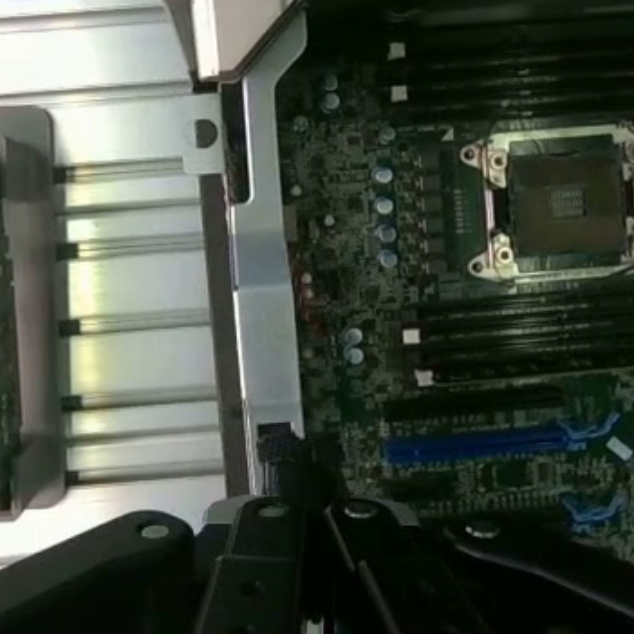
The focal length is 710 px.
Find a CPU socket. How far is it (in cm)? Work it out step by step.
Position in the image: (564, 203)
Endpoints: (554, 130), (563, 276)
Size in pixels = √((563 - 554)² + (276 - 130)²) = 146 px
True size ≈ 7.3 cm
Distance = focal length × true size / size in pixels = 710 × 7.3 / 146 = 35.5 cm
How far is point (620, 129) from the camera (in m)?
0.352
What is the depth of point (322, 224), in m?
0.352
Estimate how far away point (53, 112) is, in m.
0.368
